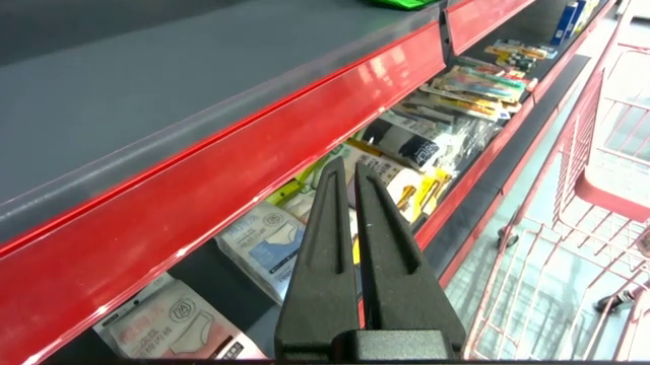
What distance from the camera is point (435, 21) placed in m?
0.273

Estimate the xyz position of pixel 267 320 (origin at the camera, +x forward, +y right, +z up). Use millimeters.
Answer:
(517, -88, -205)

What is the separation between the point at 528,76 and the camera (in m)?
1.092

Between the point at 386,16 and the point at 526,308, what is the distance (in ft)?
3.596

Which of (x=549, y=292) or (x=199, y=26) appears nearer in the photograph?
(x=199, y=26)

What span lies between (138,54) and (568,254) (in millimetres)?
1406

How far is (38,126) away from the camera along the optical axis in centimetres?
16.1

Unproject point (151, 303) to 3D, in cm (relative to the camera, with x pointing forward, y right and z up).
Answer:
(50.4, -26.0, -17.4)

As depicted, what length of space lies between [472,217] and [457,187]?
48.2 cm

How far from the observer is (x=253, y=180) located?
0.170 metres

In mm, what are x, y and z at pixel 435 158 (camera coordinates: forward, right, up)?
(676, 222, 59)

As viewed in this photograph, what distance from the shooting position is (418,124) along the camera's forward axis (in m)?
0.736

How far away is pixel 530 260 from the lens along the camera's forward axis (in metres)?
1.163

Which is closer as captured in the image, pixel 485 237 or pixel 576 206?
pixel 576 206

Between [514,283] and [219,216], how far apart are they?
1.192m

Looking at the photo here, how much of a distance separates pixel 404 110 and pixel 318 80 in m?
0.714

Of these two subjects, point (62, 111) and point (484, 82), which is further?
point (484, 82)

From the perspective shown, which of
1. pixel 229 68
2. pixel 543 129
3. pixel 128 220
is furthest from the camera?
pixel 543 129

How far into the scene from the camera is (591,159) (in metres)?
0.446

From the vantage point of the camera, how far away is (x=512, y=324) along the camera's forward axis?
100.6 cm

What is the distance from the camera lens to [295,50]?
21.8cm

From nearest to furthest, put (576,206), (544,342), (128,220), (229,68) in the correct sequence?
(128,220) → (229,68) → (576,206) → (544,342)

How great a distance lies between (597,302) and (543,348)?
10.44 inches
